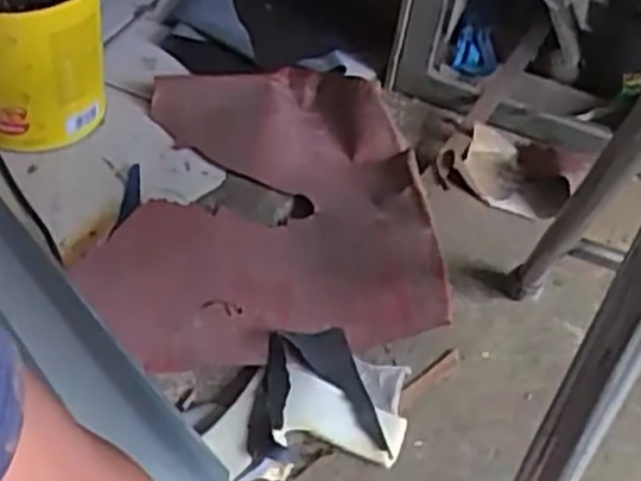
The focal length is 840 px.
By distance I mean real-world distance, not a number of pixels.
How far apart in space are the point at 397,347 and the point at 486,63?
425 mm

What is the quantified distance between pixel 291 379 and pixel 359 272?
0.124m

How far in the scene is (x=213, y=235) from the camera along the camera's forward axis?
2.509 ft

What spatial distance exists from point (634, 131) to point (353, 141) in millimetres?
462

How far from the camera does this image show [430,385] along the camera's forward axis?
28.17 inches

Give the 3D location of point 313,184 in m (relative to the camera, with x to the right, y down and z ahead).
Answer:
(-0.008, -0.060, 0.905)

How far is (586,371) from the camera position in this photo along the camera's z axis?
31.6cm

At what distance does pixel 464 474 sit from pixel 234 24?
540 mm

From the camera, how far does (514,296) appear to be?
2.615 ft

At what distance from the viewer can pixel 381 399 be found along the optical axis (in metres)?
0.711

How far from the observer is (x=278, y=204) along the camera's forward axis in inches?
32.02

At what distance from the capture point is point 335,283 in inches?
29.77

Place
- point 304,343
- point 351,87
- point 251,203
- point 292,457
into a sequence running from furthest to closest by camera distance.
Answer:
point 351,87, point 251,203, point 304,343, point 292,457

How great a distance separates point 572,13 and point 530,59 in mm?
69

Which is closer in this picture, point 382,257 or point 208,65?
point 382,257

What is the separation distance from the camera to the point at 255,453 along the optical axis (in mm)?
630

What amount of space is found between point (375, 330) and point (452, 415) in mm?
93

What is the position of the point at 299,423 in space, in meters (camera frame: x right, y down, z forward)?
(-0.017, 0.143, 0.663)

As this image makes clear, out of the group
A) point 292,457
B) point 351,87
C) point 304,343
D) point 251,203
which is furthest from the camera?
point 351,87

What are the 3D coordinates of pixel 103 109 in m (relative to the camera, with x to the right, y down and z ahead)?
(-0.219, -0.132, 0.835)

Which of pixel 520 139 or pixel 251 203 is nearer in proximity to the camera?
pixel 251 203

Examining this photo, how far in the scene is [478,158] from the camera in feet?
2.993
